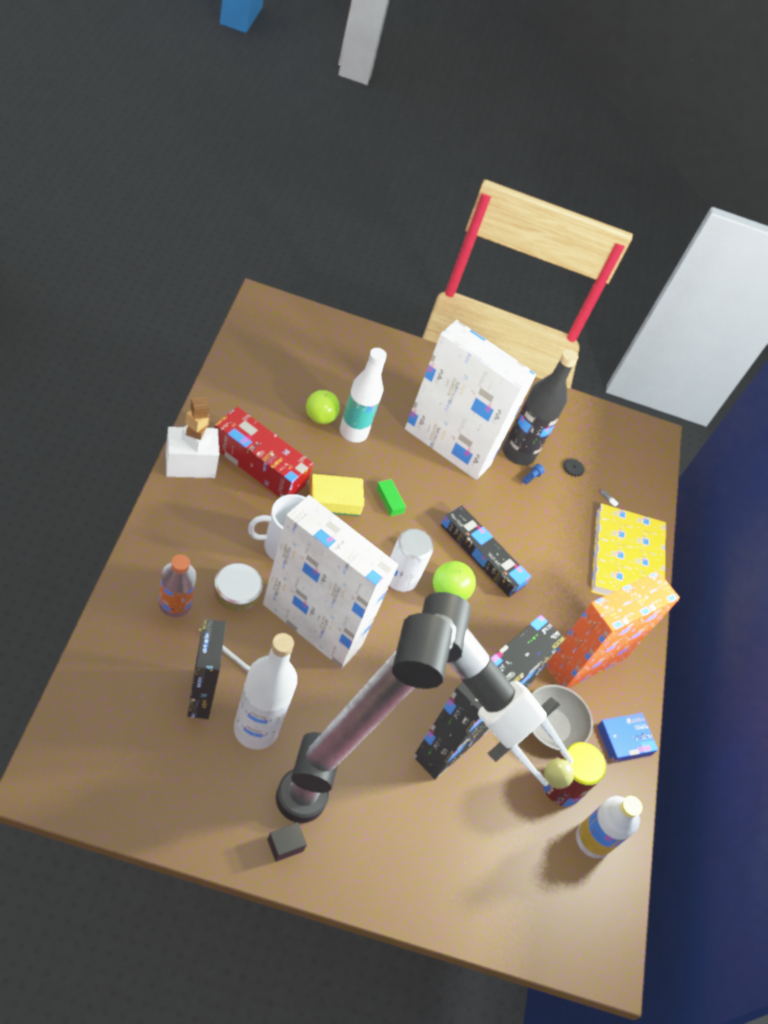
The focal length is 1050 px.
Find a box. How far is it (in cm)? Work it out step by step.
Position in the image: (327, 581)
Opposite edges: (278, 545), (372, 618)
Apparent span = sqrt((372 - 278)**2 + (618 - 545)**2) = 119 px
Physical span ~ 19.7 cm
Distance = focal length * physical span / apparent span = 1050 * 19.7 / 119 = 173.8 cm
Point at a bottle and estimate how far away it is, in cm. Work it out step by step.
Position in the image: (363, 399)
Opposite edges: (351, 390), (379, 399)
Apparent span = sqrt((379 - 351)**2 + (399 - 390)**2) = 29 px
Physical span ~ 5.7 cm
Distance = focal length * physical span / apparent span = 1050 * 5.7 / 29 = 206.4 cm
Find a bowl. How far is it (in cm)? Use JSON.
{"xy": [565, 718], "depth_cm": 190.5}
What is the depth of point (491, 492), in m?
2.18
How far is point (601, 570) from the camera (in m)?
2.10
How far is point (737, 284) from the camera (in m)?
3.21
